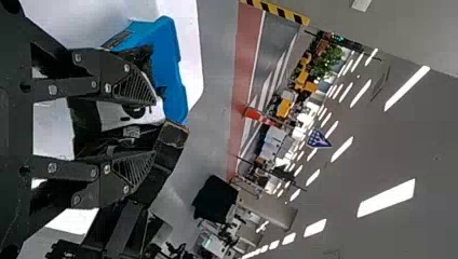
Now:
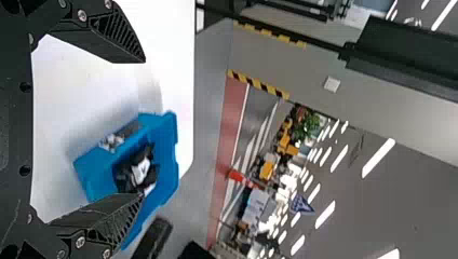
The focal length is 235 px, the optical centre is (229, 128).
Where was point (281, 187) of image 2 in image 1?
[298, 125]
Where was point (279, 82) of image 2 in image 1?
[298, 5]
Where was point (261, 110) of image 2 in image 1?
[278, 44]
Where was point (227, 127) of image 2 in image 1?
[242, 64]
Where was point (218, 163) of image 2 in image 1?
[234, 102]
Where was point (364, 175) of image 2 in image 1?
[387, 108]
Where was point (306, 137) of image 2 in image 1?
[326, 73]
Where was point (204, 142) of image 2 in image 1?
[218, 80]
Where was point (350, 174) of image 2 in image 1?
[371, 108]
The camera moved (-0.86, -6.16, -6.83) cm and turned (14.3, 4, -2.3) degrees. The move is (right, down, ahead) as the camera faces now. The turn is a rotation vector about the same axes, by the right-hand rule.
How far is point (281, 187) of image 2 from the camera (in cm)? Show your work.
Same point in image 1: (298, 125)
Lens distortion: small
With the camera's turn undone = (298, 125) rotated by (-14.3, -4, 2.3) degrees = (281, 187)
Parallax in x = 281 - 281 = 0 px, too small to triangulate
Depth by eye: about 972.6 cm
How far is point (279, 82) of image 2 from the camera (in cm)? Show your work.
Same point in image 1: (298, 5)
Lens distortion: small
With the camera's turn undone = (298, 5) rotated by (-14.3, -4, 2.3) degrees = (278, 76)
Parallax in y = 76 - 82 = -6 px, too small to triangulate
Depth by eye: about 255.7 cm
